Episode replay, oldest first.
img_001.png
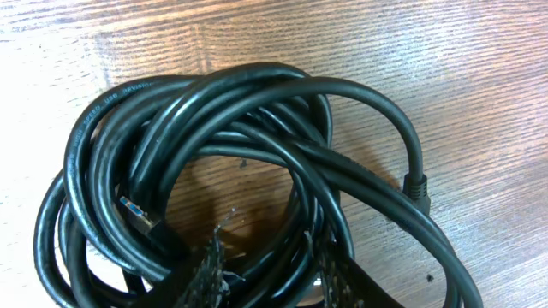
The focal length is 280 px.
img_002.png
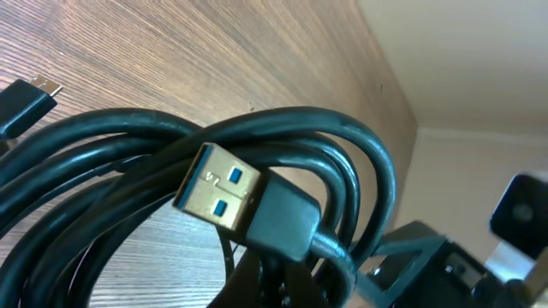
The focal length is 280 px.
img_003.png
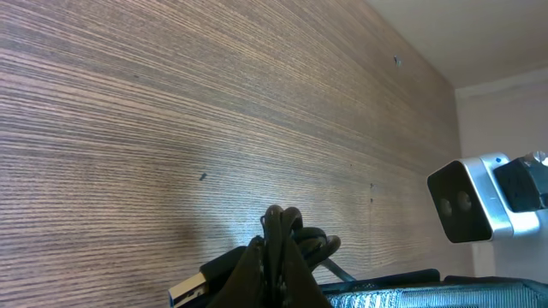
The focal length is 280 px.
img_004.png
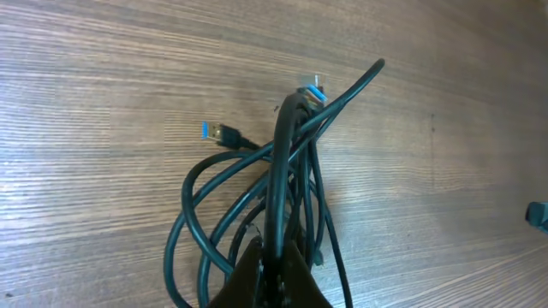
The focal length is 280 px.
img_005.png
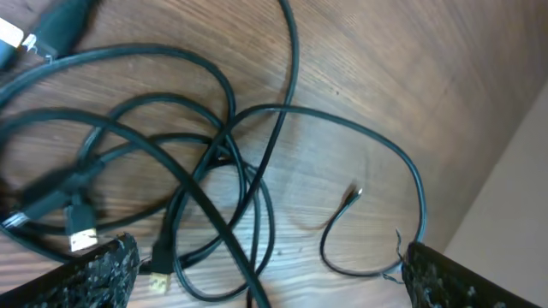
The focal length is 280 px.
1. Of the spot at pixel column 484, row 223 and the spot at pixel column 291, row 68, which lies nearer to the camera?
the spot at pixel column 291, row 68
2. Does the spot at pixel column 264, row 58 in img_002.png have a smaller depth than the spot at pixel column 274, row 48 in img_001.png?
no
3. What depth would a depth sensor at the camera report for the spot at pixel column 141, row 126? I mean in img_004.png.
around 8.1 inches
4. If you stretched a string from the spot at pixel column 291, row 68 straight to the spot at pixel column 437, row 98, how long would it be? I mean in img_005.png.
around 10.7 inches
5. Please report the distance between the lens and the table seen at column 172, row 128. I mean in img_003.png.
around 7.5 inches
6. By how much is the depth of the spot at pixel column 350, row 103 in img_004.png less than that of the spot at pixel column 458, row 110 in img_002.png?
17.1 inches
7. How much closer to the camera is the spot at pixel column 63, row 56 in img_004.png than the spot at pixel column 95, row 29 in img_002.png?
1.2 inches
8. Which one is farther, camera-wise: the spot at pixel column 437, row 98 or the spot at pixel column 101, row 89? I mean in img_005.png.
the spot at pixel column 437, row 98
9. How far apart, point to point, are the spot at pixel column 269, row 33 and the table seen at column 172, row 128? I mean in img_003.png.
around 5.6 inches
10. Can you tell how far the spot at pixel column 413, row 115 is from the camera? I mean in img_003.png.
around 19.4 inches
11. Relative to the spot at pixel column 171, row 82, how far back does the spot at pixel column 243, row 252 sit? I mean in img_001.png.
around 1.4 inches
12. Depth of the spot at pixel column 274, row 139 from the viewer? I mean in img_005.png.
around 9.4 inches
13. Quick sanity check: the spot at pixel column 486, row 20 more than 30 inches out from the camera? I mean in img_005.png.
no
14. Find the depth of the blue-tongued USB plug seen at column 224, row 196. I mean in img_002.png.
around 2.7 inches
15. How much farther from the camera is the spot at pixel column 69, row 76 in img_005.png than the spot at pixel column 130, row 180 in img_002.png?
2.8 inches
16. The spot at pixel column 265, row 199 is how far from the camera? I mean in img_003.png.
around 9.5 inches
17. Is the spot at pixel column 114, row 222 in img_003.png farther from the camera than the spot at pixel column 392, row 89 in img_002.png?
no
